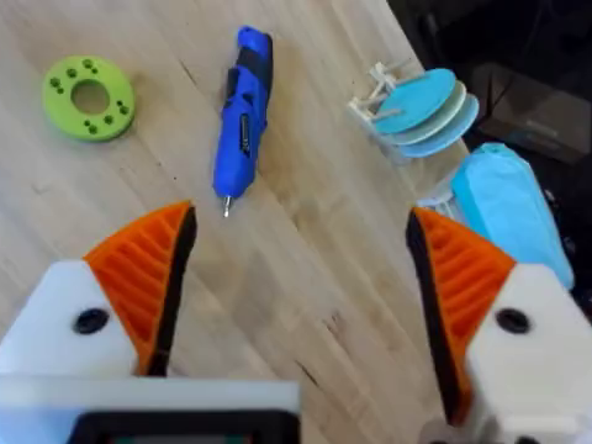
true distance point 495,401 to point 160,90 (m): 0.485
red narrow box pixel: No red narrow box visible.
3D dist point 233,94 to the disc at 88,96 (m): 0.156
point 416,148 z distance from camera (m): 0.578
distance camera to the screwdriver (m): 0.513
